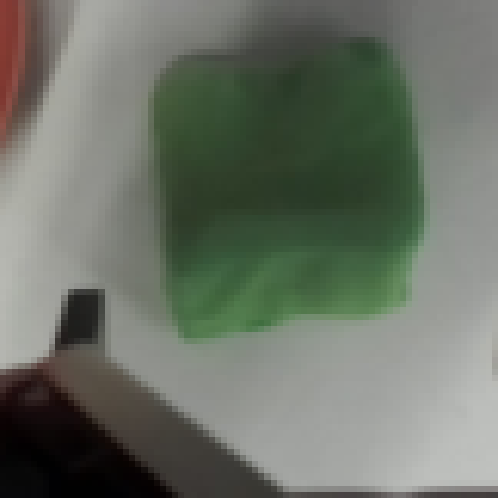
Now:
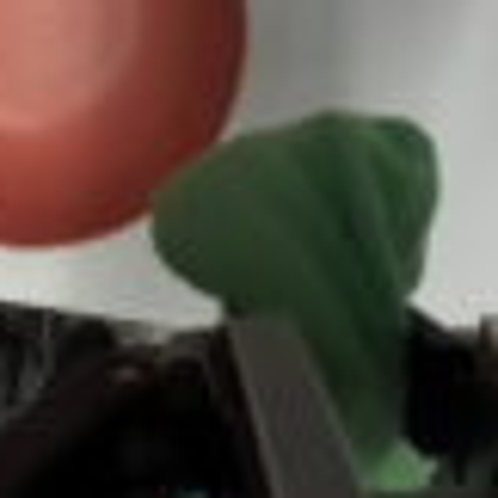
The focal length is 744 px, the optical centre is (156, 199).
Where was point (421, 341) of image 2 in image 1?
on the gripper
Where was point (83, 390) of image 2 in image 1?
on the gripper
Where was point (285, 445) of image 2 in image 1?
on the gripper
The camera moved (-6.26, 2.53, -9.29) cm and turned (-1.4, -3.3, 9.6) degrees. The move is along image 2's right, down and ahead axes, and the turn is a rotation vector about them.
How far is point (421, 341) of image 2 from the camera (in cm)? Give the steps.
Same point in image 1: it moves with the camera, so can't triangulate
Depth by eye ~ 12.9 cm
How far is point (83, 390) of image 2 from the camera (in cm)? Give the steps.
Same point in image 1: it moves with the camera, so can't triangulate
Depth by eye ~ 10.5 cm
